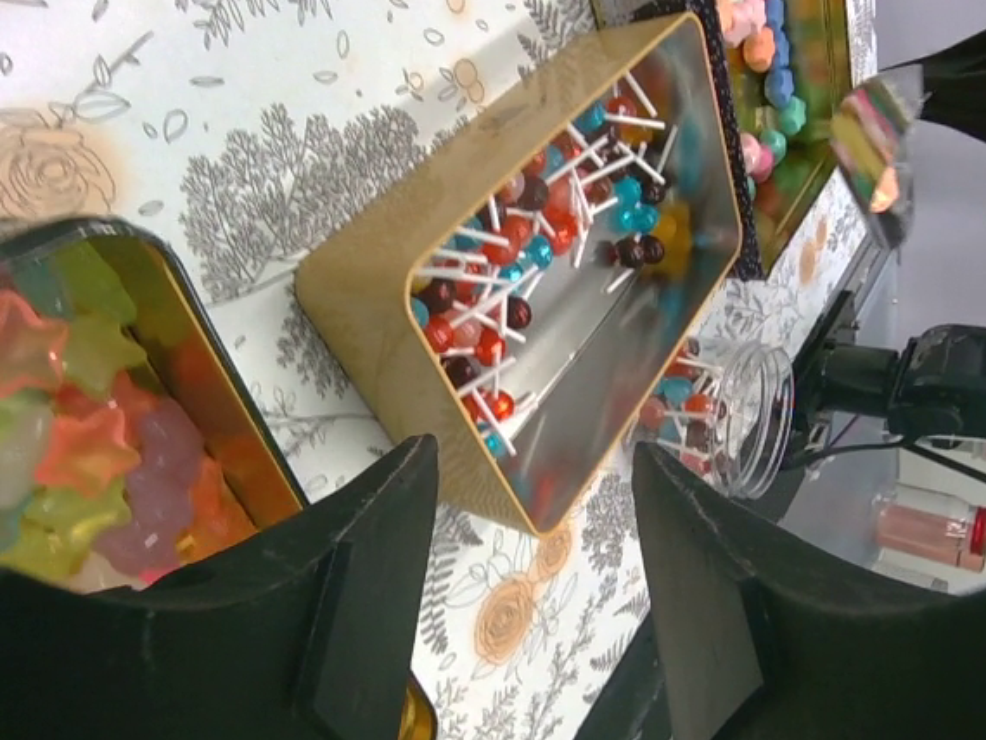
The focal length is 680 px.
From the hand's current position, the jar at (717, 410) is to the right.
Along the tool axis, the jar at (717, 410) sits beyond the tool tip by 12 cm.
